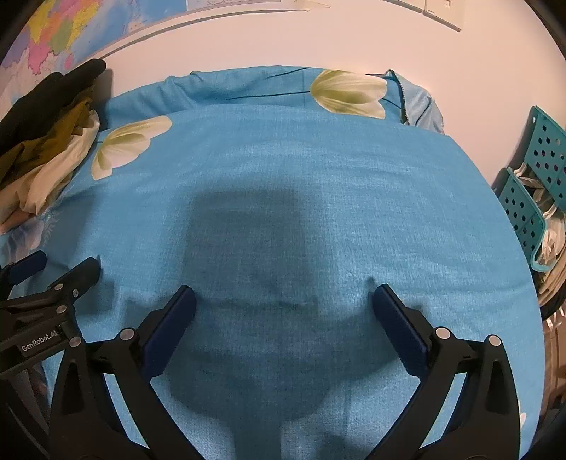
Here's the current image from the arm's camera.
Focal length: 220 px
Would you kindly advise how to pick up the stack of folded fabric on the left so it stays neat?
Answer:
Support it from underneath, keeping it level.
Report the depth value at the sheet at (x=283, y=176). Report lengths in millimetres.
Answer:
169
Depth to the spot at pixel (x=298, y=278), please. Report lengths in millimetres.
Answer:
121
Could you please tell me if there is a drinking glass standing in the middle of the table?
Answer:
No, there is no drinking glass in the middle of the table.
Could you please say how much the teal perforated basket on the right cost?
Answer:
I'm afraid I can't tell the basket's price from a photo.
